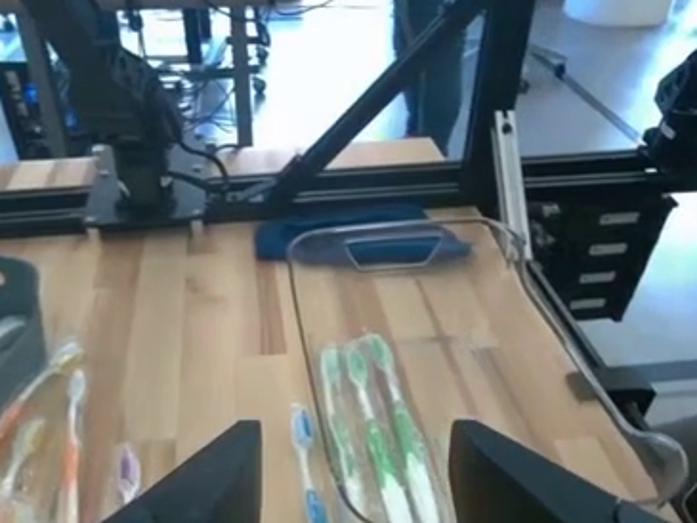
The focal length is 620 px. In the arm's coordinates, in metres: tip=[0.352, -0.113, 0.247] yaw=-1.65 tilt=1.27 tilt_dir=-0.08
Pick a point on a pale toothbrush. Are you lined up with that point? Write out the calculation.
Pale toothbrush: pixel (413, 445)
Spot straight below the gripper: below the picture
Gap right in the picture ≈ 0.055 m
Gap up in the picture ≈ 0.217 m
Picture right, in the arm's axes = (cos(yaw), sin(yaw)) = (cos(-1.65), sin(-1.65)) = (-0.079, -0.997)
Picture up, in the arm's axes = (-sin(yaw), cos(yaw)) = (0.997, -0.079)
Move = gap right × picture right + gap up × picture up = 0.055 × (-0.079, -0.997) + 0.217 × (0.997, -0.079) = (0.212, -0.072) m
Goal = tip + move = (0.352, -0.113) + (0.212, -0.072) = (0.564, -0.185) m
Distance to move = √(0.212² + (-0.072)²) = 0.224 m
Lined up (within 0.02 m)? 0.224 ≥ 0.02, so no
